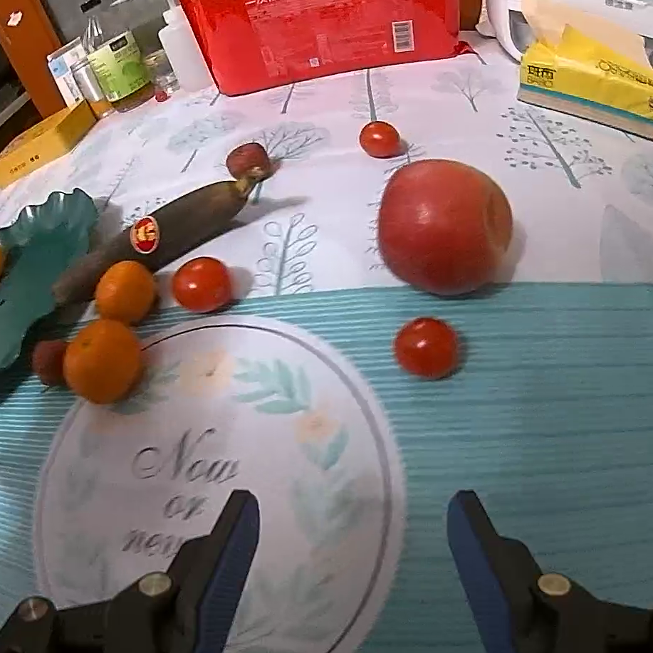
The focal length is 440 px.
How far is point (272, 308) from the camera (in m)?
0.230
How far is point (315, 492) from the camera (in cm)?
17.8
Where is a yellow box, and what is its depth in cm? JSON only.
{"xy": [52, 138], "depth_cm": 43.1}
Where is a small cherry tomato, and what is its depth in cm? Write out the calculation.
Position in the image: (428, 341)
Edges: (393, 348), (458, 348)
Span in the image = 458 − 393 = 65 px
Real span ≈ 2.8 cm
Distance = focal length × real span ÷ span in the image = 440 × 2.8 ÷ 65 = 19.0 cm
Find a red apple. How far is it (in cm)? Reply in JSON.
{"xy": [443, 216], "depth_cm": 16.9}
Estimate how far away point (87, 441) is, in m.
0.209
